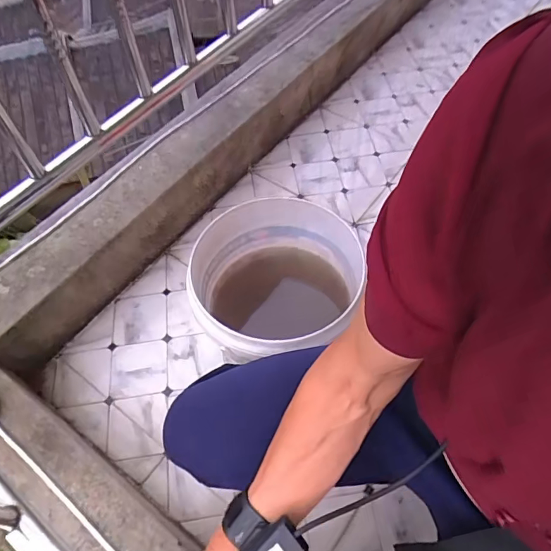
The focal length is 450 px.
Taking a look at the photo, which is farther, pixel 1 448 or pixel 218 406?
pixel 1 448

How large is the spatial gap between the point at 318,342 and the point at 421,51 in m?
1.08

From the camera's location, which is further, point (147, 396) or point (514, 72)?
point (147, 396)

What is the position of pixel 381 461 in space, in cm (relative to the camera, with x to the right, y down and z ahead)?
(11.3, 19.7, 47.7)

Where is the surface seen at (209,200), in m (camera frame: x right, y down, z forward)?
(-0.146, -0.166, 0.994)

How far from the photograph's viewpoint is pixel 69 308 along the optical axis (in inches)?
32.65

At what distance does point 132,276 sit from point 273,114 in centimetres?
47.5

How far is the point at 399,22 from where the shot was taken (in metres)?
1.33

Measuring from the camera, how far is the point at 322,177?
1.05 meters

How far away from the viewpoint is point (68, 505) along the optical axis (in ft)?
2.03

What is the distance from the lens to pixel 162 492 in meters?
0.73

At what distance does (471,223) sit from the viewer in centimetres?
19.9

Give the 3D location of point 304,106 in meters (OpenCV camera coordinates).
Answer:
(0.072, -0.419, 1.110)

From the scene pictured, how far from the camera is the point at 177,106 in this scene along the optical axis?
948 mm

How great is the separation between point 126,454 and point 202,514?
0.17 m

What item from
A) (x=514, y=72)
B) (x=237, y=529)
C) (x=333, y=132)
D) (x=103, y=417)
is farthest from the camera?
(x=333, y=132)

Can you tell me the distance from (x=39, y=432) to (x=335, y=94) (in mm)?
1005

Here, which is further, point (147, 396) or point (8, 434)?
point (147, 396)

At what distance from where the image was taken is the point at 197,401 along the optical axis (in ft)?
1.80

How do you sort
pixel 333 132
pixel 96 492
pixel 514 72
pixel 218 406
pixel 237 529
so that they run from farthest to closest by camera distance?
pixel 333 132
pixel 96 492
pixel 218 406
pixel 237 529
pixel 514 72

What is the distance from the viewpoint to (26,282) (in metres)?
0.78

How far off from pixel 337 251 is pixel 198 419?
35.6 centimetres

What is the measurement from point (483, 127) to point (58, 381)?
859 millimetres
